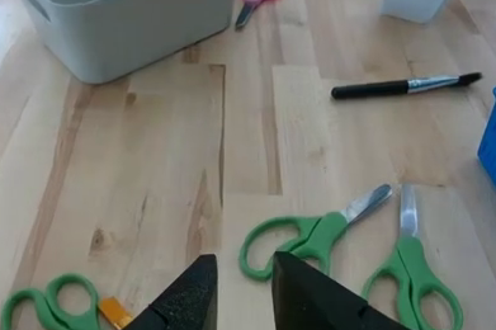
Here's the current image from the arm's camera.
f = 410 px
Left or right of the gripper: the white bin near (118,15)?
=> left
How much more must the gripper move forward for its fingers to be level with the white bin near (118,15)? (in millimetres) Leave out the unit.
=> 264
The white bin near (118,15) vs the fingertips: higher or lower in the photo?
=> higher
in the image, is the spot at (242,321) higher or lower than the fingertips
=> lower
